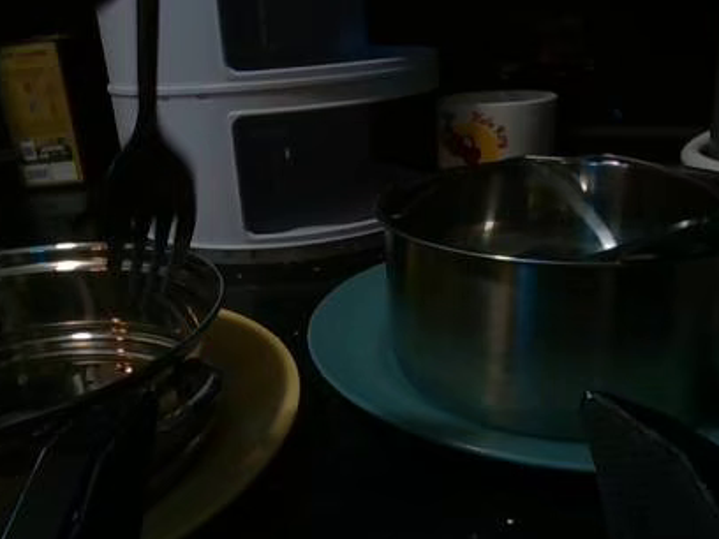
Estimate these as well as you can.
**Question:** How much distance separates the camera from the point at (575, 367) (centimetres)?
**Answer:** Approx. 23.5 centimetres

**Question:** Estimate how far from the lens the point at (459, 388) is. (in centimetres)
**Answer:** Approx. 26.1 centimetres

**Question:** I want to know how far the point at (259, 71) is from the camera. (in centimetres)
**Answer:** Approx. 41.7 centimetres

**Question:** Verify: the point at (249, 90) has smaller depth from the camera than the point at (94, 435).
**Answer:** Nope

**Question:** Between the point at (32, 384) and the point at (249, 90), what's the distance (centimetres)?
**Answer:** Approx. 21.9 centimetres

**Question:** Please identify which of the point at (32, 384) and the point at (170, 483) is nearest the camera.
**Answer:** The point at (170, 483)

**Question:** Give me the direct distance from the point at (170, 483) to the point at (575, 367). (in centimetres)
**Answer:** Approx. 13.6 centimetres

